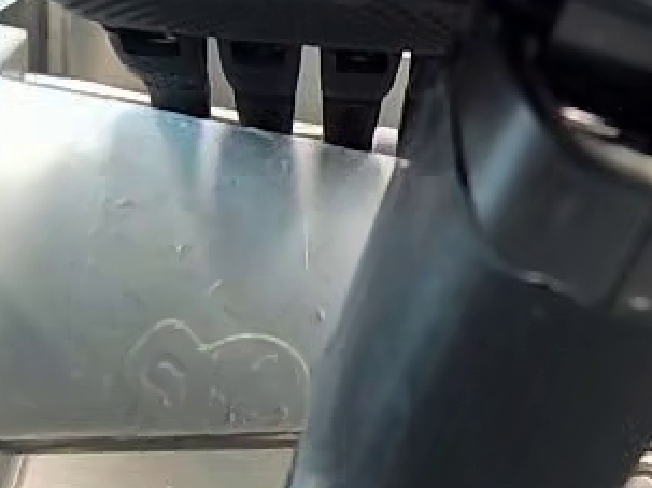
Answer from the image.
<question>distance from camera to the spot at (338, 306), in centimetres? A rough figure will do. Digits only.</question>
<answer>12</answer>
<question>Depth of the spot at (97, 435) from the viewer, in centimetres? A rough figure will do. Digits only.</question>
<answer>13</answer>
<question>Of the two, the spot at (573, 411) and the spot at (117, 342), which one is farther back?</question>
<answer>spot at (117, 342)</answer>
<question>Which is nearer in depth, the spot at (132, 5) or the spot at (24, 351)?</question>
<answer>spot at (132, 5)</answer>
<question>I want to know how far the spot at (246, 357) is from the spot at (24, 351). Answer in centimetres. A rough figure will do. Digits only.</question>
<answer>4</answer>
